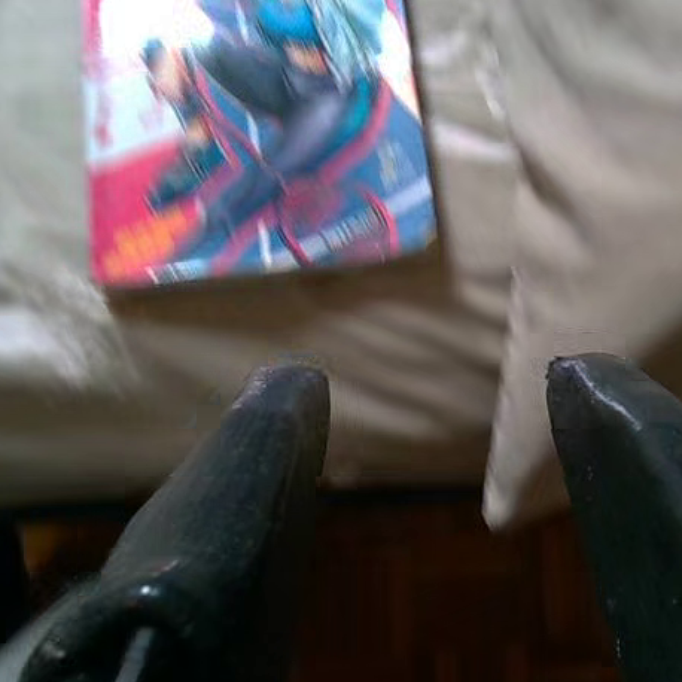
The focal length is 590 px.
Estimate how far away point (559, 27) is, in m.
0.22
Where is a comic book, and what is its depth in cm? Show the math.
Location: (256, 140)
Edge pixels: (86, 144), (421, 129)
Apparent span = sqrt((421 - 86)^2 + (144 - 129)^2) = 335 px
Real span ≈ 15.4 cm
Distance from the camera = focal length * real span / apparent span = 590 * 15.4 / 335 = 27.1 cm
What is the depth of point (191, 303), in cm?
26.8
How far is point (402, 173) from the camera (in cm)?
27.2
